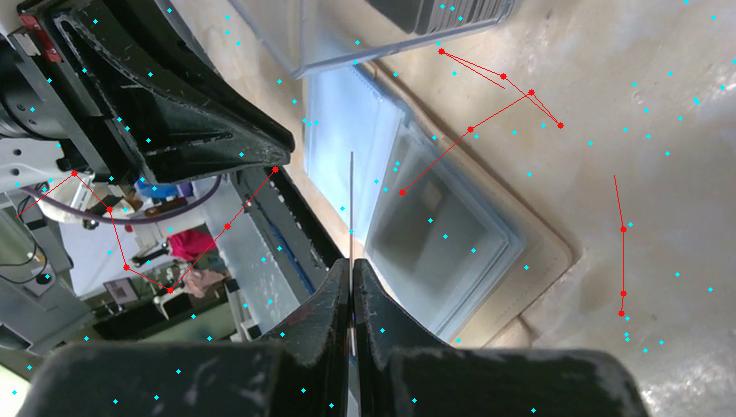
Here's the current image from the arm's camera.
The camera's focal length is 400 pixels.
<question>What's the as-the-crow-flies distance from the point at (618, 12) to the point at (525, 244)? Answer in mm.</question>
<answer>I'd say 66 millimeters.</answer>
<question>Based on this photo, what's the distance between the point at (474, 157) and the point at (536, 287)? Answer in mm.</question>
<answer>approx 48 millimeters</answer>
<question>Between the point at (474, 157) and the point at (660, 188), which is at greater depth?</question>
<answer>The point at (474, 157) is further away.</answer>
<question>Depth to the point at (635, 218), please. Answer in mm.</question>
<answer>It's 97 millimeters away.</answer>
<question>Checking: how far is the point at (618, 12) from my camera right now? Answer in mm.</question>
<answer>About 85 millimeters.</answer>
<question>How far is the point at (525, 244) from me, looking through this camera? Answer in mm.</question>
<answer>I'd say 123 millimeters.</answer>
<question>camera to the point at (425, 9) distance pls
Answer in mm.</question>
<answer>Looks like 91 millimeters.</answer>
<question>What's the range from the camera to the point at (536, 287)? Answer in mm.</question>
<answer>It's about 131 millimeters away.</answer>
